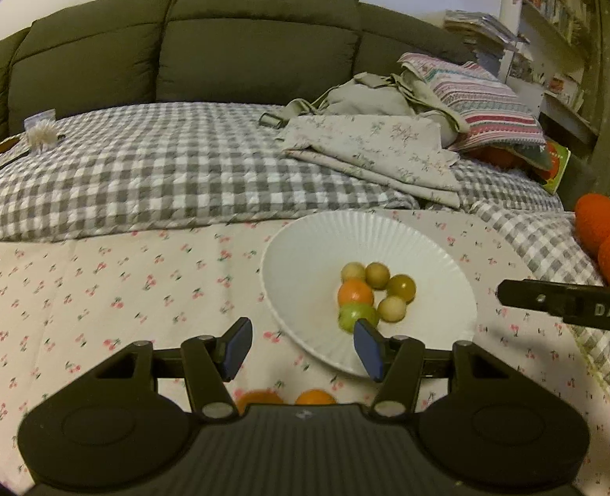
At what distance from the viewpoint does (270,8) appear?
0.642 m

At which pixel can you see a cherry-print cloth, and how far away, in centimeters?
(130, 274), 27.4 centimeters

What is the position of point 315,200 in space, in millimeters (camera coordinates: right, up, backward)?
(13, 62, -383)

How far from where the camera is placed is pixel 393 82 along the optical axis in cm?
68.7

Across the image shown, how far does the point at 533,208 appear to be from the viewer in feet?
1.753

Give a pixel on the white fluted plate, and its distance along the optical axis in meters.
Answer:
(307, 258), 0.298 meters

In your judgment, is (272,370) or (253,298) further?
(253,298)

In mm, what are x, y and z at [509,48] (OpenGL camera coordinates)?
(848, 837, -770)

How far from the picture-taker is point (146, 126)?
0.484 metres

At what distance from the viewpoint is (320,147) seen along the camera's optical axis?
40.9 centimetres

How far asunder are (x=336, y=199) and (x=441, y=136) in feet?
1.087

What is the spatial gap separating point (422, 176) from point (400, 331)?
297 mm

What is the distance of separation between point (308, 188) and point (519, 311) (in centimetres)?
32.6

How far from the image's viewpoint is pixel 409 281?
0.911 ft

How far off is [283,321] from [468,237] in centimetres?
31.9

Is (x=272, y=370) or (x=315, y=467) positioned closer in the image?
(x=315, y=467)

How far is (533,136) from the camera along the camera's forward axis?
0.510 m

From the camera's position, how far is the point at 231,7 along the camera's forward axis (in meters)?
0.623

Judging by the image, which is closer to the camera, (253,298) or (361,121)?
(253,298)
